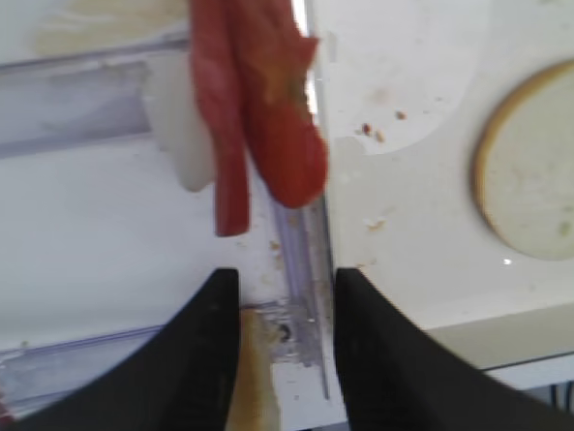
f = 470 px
In the real scene, the spot at [558, 17] and the tomato slices near [259, 100] are separated by 0.130 m, point to point.
The tomato slices near [259, 100] lies at roughly 0.146 m from the camera.
Looking through the camera, the spot at [44, 371] is about 0.249 m away.
Looking through the camera, the spot at [558, 17] is about 0.187 m away.
distance from the spot at [212, 119] to the spot at [423, 11] is roughly 0.098 m
The spot at [194, 235] sits 0.219 m from the camera.
The distance between the lens and the spot at [572, 65] is 0.197 m.
